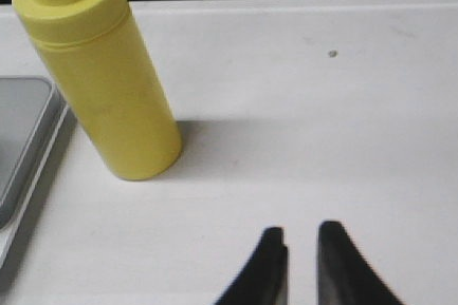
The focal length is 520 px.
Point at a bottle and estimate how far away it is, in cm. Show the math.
Location: (70, 4)
Edge pixels: (50, 73), (137, 27)
Span in the image = sqrt((137 - 50)^2 + (73 - 27)^2) = 98 px
Actual span: about 5.9 cm
Depth = focal length * actual span / span in the image = 520 * 5.9 / 98 = 31.3 cm
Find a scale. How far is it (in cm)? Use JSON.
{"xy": [14, 113], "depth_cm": 41.8}
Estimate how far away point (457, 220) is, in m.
0.377
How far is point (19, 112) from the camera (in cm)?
41.9
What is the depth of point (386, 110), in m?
0.450
